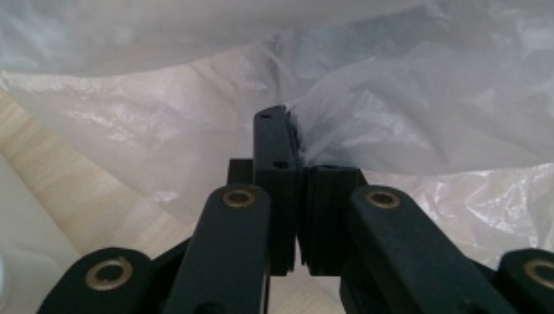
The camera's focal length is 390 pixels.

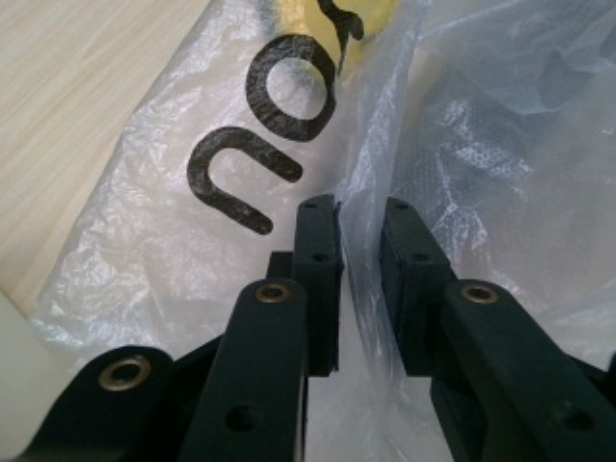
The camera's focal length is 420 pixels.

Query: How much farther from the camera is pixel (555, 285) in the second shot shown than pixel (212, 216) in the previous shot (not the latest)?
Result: 10.4 cm
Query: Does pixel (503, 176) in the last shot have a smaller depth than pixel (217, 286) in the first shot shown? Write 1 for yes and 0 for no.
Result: 0
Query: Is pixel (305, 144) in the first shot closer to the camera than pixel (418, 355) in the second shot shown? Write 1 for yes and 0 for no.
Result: 0
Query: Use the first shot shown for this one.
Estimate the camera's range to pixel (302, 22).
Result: 16.6 cm
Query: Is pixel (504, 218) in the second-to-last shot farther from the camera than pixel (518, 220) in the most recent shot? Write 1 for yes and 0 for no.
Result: 0
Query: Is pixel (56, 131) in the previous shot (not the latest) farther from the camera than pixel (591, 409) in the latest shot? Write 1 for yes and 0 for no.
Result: 1
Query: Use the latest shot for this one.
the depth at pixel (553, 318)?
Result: 17.0 cm
